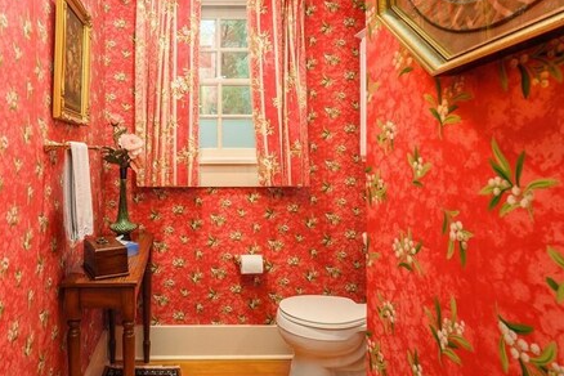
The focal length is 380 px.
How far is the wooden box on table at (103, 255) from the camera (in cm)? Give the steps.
Opposite edges: (82, 258), (128, 258)
Physical span: about 19.1 cm
Span in pixels = 128 - 82 = 46 px
Depth = focal length * physical span / span in pixels = 380 * 19.1 / 46 = 157.8 cm
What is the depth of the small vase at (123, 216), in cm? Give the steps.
Opposite edges: (128, 167), (118, 236)
Physical span: about 37.3 cm
Span in pixels = sqrt((128 - 118)^2 + (236 - 167)^2) = 70 px
Depth = focal length * physical span / span in pixels = 380 * 37.3 / 70 = 202.5 cm
